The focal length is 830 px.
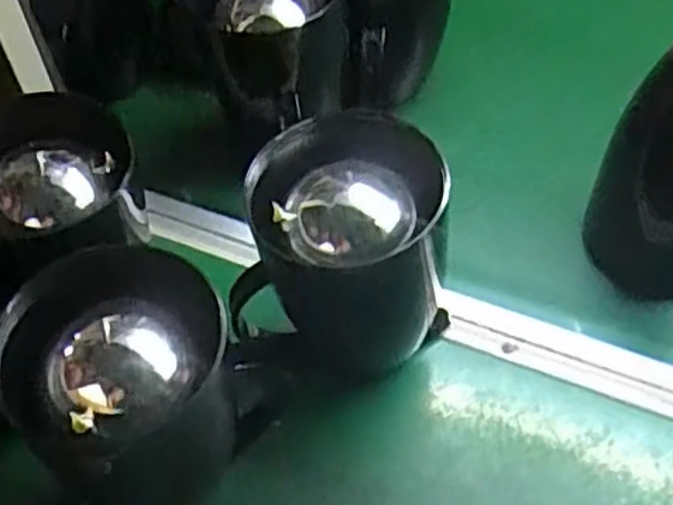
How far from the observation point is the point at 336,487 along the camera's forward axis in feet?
1.93

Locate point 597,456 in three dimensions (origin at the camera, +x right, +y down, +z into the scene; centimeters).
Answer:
(19.1, 14.9, 60.5)

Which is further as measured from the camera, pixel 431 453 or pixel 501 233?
pixel 501 233

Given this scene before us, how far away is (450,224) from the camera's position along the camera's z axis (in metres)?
0.73

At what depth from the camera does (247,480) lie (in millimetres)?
596

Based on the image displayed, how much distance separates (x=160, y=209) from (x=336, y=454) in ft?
0.96

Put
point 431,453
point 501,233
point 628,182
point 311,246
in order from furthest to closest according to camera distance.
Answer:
1. point 501,233
2. point 628,182
3. point 431,453
4. point 311,246

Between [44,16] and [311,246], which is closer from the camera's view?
[311,246]

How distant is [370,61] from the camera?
746mm

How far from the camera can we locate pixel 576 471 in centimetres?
59.9

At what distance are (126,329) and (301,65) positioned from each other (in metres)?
0.30

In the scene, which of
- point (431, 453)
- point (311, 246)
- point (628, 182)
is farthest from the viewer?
point (628, 182)

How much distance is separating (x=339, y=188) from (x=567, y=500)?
27.3cm

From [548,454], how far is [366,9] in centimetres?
38.7

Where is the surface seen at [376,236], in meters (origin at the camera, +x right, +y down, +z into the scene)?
(0.026, -0.011, 0.541)

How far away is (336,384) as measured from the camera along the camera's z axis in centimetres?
62.9

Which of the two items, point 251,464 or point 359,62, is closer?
point 251,464

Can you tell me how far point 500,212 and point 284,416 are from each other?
0.28 metres

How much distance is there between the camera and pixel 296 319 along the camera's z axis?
0.59m

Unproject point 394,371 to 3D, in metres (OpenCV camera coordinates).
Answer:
(0.045, 0.092, 0.638)

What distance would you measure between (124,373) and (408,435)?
0.23 meters

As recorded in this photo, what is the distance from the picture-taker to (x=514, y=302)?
2.310 feet

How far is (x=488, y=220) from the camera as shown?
73.8 cm
